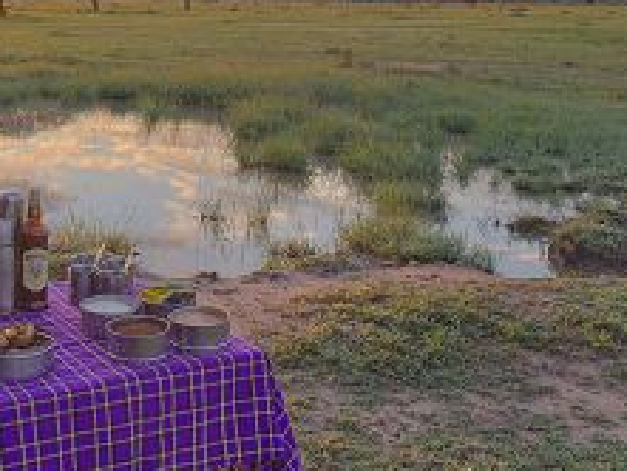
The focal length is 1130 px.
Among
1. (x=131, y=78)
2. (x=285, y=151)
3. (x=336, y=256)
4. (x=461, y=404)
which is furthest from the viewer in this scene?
(x=131, y=78)

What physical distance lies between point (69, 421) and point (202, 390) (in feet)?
1.42

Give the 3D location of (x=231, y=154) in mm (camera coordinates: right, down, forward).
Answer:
(-1208, -1159, 16121)

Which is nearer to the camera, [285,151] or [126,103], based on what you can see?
[285,151]

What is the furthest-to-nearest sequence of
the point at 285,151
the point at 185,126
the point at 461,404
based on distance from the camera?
the point at 185,126
the point at 285,151
the point at 461,404

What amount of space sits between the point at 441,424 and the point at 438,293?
227 cm

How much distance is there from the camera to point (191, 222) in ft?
38.5

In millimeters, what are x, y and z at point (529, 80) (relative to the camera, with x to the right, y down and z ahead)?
(4995, -3710, 27773)

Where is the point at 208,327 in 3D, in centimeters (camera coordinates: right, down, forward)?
(-32, 27, 333)

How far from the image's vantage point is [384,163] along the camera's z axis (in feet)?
49.3

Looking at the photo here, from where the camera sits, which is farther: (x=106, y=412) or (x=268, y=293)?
(x=268, y=293)

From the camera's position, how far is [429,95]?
2277 centimetres

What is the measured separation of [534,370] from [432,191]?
6692 mm

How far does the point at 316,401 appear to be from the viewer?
6090 millimetres

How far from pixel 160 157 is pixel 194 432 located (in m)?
12.6

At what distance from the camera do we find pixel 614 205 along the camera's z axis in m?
12.9

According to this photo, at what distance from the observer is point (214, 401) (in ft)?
10.8

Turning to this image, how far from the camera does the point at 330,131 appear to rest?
17.3m

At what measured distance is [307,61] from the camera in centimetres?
3092

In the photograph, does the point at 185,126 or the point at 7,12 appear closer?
the point at 185,126

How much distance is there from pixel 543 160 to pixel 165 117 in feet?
22.4

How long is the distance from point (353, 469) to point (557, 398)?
1681 millimetres

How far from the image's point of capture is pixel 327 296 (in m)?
8.04
